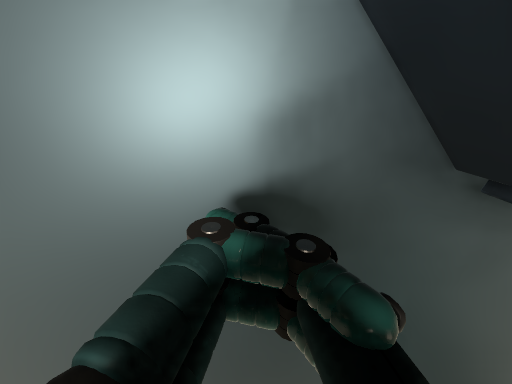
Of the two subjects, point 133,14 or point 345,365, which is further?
point 133,14

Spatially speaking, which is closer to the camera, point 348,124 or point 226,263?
point 226,263

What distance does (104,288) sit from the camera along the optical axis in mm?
170

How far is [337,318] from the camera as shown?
5.1cm

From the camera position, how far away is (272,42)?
108 millimetres

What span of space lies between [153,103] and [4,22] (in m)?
0.077

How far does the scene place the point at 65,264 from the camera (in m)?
0.160

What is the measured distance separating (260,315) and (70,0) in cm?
16.9

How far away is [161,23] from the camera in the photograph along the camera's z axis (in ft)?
0.342

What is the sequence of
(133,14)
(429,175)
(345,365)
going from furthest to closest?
(429,175)
(133,14)
(345,365)

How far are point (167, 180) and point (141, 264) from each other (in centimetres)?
7.7

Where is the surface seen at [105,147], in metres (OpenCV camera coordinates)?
(-0.094, -0.028, 0.127)

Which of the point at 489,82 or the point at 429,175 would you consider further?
the point at 429,175

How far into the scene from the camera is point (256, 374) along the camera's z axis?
0.220m

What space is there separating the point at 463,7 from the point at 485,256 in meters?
0.191

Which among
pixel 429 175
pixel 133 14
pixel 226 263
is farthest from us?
pixel 429 175

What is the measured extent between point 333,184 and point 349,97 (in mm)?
54

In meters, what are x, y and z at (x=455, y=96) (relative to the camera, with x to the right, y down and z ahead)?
(0.094, -0.045, 0.095)

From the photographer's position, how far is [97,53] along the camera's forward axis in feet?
0.356

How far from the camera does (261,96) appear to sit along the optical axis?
118mm

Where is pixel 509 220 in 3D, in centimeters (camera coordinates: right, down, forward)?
(19.1, 2.1, 15.3)

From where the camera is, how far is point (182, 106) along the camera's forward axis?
0.119m

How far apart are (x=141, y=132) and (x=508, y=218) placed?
0.875ft
